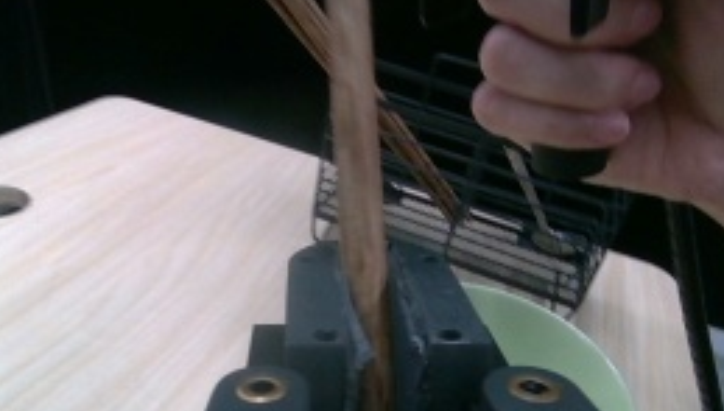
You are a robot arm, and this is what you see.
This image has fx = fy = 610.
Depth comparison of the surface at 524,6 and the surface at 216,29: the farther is the surface at 216,29.
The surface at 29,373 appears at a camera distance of 30 centimeters.
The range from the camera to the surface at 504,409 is 7 centimeters.
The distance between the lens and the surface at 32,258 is 39 centimeters.
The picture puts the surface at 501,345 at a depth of 31 centimeters.
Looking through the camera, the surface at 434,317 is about 8 centimeters away.
